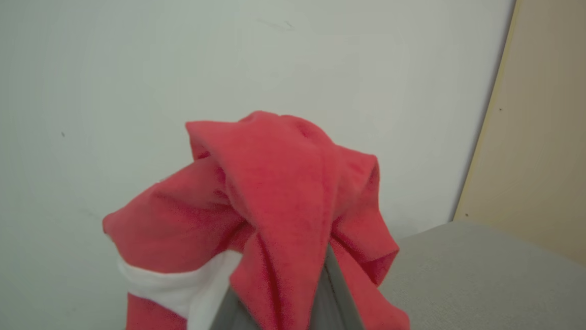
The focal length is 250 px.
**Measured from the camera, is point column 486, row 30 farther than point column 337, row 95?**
Yep.

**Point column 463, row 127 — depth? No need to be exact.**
~879 millimetres.

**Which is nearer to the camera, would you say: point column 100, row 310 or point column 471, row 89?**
Point column 100, row 310.

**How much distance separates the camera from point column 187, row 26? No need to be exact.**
~462 millimetres.

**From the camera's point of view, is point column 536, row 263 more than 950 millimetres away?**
Nope.

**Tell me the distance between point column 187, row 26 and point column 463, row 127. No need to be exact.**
~905 millimetres.

